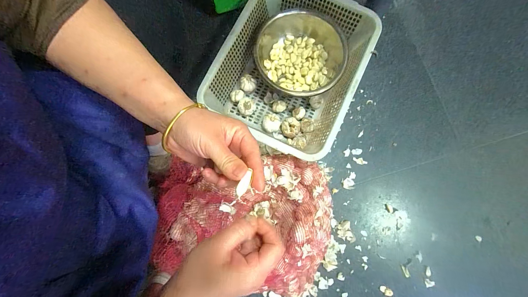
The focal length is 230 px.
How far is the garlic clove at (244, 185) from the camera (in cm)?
23.4
